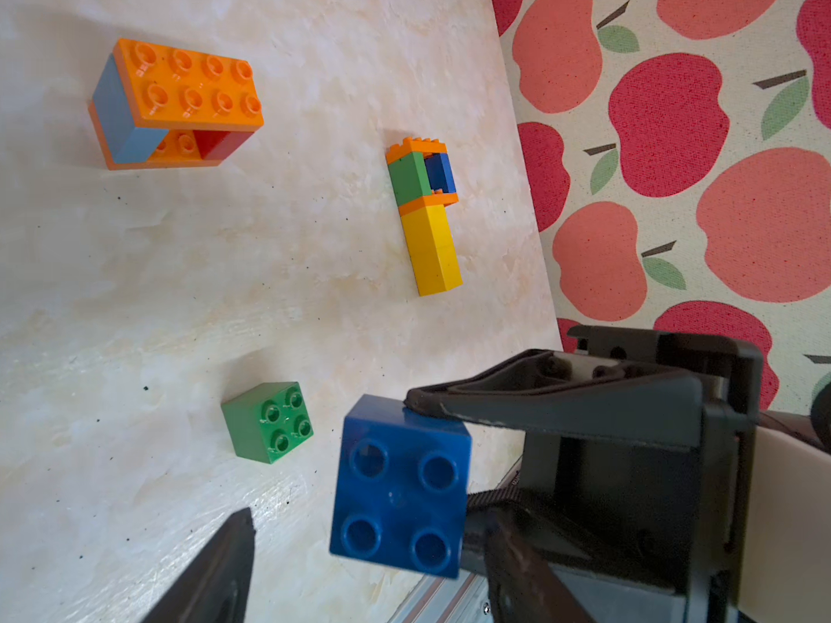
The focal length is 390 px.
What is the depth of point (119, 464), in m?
0.192
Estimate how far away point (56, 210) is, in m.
0.188
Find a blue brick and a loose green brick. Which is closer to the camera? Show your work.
Blue brick: pixel (401, 488), depth ~ 9.2 cm
Loose green brick: pixel (269, 421), depth ~ 20.7 cm
Comparison: 9.2 < 20.7
Closer: blue brick
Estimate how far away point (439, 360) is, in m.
0.397
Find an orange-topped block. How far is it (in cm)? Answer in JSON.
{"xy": [175, 101], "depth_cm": 17.8}
